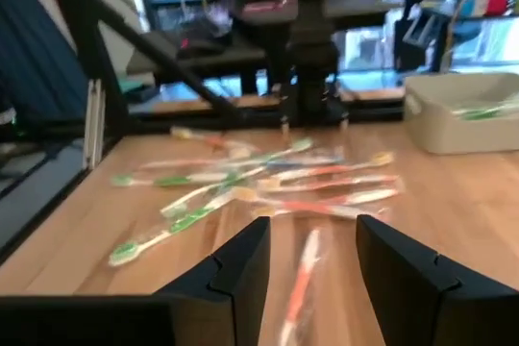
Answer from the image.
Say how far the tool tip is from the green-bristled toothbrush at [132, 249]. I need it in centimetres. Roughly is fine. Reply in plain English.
30 centimeters away.

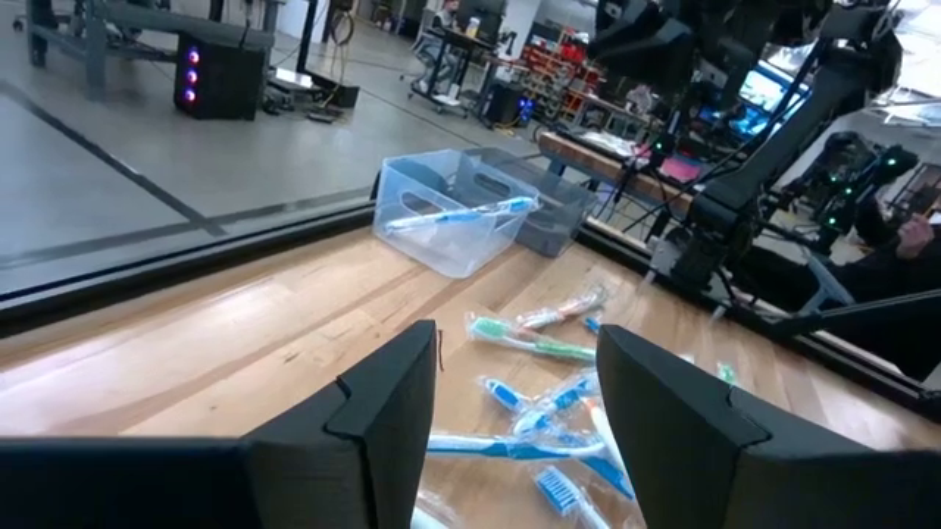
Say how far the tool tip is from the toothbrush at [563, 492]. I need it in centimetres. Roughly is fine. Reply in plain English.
22 centimeters away.

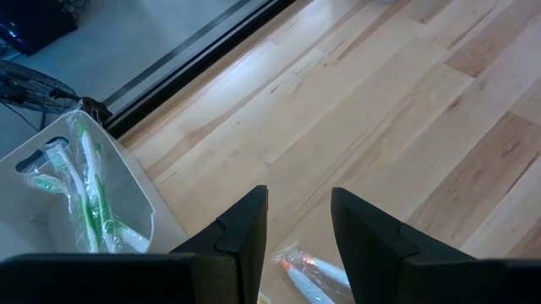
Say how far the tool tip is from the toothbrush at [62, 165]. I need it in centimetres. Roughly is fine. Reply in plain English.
28 centimeters away.

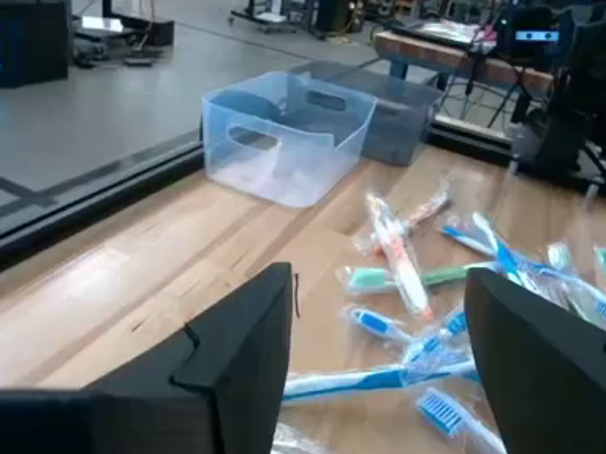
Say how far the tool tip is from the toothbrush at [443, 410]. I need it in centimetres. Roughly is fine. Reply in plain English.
22 centimeters away.

